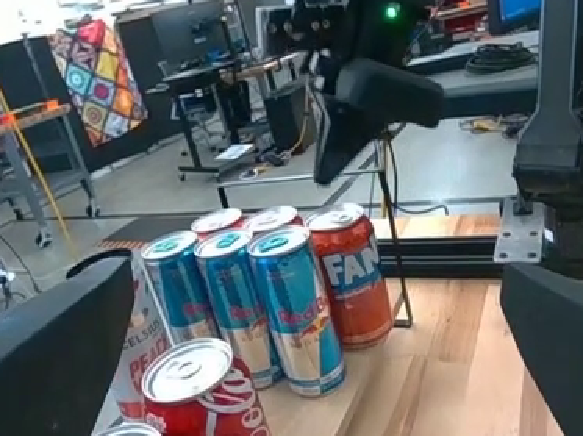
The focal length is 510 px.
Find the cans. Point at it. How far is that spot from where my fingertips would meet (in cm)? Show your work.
Where the fingertips would meet: pixel (320, 282), depth ≈ 11.0 cm
Cans: pixel (269, 297), depth ≈ 39.9 cm
Forward = object depth - fingertip depth = 39.9 - 11.0 = 28.9 cm
Right of the fingertips ≈ -1.3 cm
Down from the fingertips ≈ 6.3 cm
Distance = sqrt(forward^2 + right^2 + down^2) = sqrt(28.9^2 + (-1.3)^2 + 6.3^2) = 29.6 cm
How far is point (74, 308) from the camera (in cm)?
8.1
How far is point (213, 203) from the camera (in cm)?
377.5
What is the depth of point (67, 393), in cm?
8.0
